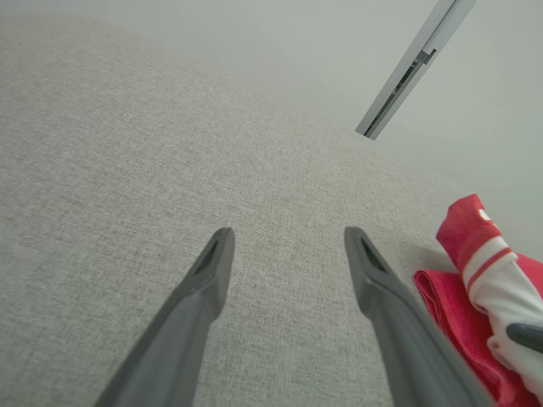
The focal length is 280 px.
Query: distance from camera to point [204, 288]? Reply in plain English.
Result: It's 0.077 m away.
Query: distance from camera to point [147, 278]? Reply in plain English.
Result: It's 0.138 m away.
Query: distance from camera to point [322, 190]? Reply in plain English.
Result: It's 0.243 m away.
Query: distance from camera to point [124, 198]? Reply in plain English.
Result: It's 0.165 m away.
